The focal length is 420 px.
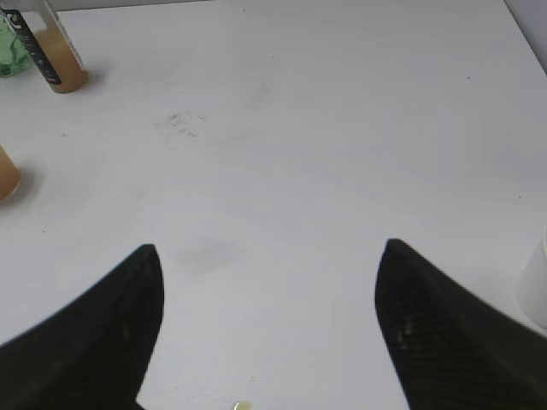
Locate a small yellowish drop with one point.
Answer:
(244,407)

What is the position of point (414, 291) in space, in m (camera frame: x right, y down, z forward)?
(0.032, 0.024, 0.098)

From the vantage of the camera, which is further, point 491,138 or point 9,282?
point 491,138

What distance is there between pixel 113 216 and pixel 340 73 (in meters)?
0.31

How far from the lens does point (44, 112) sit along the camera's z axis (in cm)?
51.5

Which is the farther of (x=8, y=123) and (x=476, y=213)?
(x=8, y=123)

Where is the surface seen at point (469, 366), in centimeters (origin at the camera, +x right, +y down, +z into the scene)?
(3.5, 3.2, 7.5)

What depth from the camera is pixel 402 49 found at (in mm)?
527

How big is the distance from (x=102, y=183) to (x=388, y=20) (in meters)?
0.42

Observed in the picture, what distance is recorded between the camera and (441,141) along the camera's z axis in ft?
1.41

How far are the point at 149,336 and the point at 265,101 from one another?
41.1 cm

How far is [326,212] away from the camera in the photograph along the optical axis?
0.39 m

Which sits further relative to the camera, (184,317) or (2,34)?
(2,34)

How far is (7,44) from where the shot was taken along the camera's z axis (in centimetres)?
55.0

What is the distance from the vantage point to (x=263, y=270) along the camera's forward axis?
14.07 inches

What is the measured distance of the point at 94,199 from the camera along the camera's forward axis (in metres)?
0.42

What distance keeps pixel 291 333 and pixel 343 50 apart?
1.204 ft

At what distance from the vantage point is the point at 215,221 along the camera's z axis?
39.2 centimetres
